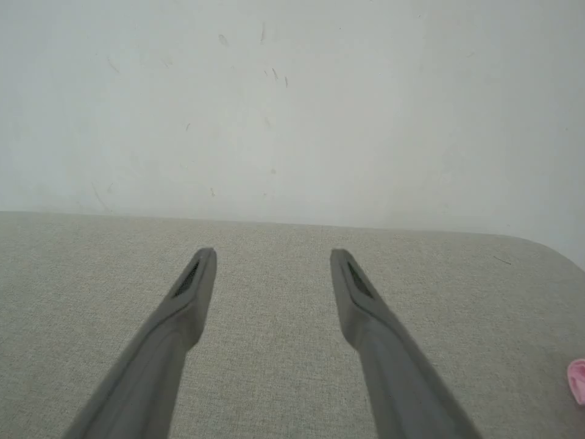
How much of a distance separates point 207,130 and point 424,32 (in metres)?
0.370

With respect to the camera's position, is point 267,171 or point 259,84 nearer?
point 259,84

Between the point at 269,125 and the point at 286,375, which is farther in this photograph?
the point at 269,125

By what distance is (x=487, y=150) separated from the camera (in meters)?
0.503

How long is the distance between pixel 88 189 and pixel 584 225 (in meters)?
0.972

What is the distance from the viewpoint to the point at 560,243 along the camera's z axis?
57.2cm

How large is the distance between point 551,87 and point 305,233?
0.423 m

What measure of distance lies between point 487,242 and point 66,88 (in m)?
0.749

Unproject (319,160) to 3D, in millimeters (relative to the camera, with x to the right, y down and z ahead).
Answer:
(46, -105, 540)

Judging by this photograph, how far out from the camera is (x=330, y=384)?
0.227 m

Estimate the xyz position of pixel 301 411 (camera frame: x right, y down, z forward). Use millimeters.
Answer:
(6, 134, 210)

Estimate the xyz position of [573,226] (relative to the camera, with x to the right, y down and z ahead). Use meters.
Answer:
(0.505, 0.013, 0.554)

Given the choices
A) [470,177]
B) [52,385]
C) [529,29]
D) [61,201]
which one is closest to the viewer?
[52,385]

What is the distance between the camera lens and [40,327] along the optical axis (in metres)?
0.256

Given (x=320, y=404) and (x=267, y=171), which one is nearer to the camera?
(x=320, y=404)

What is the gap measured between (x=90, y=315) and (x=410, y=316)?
304 millimetres

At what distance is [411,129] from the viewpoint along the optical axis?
1.635 feet

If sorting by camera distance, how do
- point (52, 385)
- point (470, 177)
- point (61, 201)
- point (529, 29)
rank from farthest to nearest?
point (61, 201)
point (470, 177)
point (529, 29)
point (52, 385)

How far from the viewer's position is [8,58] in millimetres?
498

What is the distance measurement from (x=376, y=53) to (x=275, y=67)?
15.4 centimetres

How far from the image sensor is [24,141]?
0.580 meters

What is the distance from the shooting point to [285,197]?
58.3 centimetres

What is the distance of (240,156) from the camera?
1.806 feet
